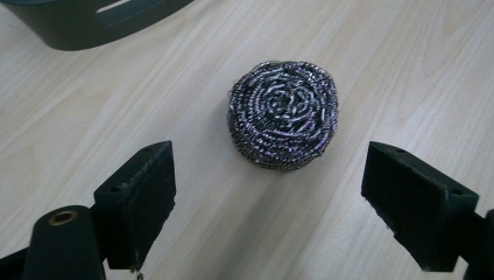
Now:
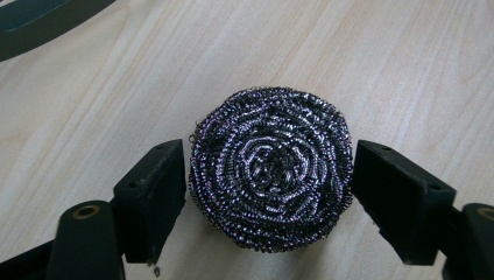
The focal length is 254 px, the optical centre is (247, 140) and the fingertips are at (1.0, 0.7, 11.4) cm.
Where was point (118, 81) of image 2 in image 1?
[174, 63]
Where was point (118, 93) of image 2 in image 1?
[173, 71]
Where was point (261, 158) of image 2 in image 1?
[277, 98]
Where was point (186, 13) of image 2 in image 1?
[225, 22]
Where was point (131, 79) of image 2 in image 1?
[183, 63]
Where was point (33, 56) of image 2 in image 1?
[116, 45]
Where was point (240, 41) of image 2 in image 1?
[263, 42]
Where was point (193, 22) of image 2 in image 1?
[230, 28]
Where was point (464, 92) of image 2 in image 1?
[427, 84]
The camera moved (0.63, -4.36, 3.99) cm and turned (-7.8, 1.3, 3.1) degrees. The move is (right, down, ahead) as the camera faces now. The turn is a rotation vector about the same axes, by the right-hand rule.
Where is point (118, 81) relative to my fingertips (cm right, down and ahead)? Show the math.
Match in image 1: (174, 63)
Lens distortion: small
Corrected for the turn = (174, 63) rotated by (7.8, -1.3, -3.1) degrees = (158, 27)
Shift in y = 27 - 81 = -54 px
Pixels from centre = 27 - 140 = -113 px
Depth = (focal length * move down - pixels from centre * move ahead) / shift = (254 * (-4.36) - (-113) * 3.99) / (-54) = (-1107.44 - (-450.87)) / (-54) = -656.57 / (-54) = 12.2 cm
Right of the camera = (x - centre x) * depth / focal length = (118 - 247) * 12.2 / 254 = -6.2 cm
Down from the camera = (y - centre y) * depth / focal length = (81 - 140) * 12.2 / 254 = -2.8 cm
Offset = (right, down, depth) - fingertips = (-6.2, -2.8, 12.2) - (1.0, 0.7, 11.4) = (-7.2, -3.5, 0.8) cm
Between the fingers? no
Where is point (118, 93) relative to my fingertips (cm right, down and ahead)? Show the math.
Match in image 1: (173, 71)
Lens distortion: small
Corrected for the turn = (173, 71) rotated by (7.8, -1.3, -3.1) degrees = (158, 36)
Shift in y = 36 - 93 = -57 px
Pixels from centre = 36 - 140 = -104 px
Depth = (focal length * move down - pixels from centre * move ahead) / shift = (254 * (-4.36) - (-104) * 3.99) / (-57) = (-1107.44 - (-414.96)) / (-57) = -692.48 / (-57) = 12.1 cm
Right of the camera = (x - centre x) * depth / focal length = (118 - 247) * 12.1 / 254 = -6.1 cm
Down from the camera = (y - centre y) * depth / focal length = (93 - 140) * 12.1 / 254 = -2.2 cm
Offset = (right, down, depth) - fingertips = (-6.1, -2.2, 12.1) - (1.0, 0.7, 11.4) = (-7.1, -2.9, 0.7) cm
Between the fingers? no
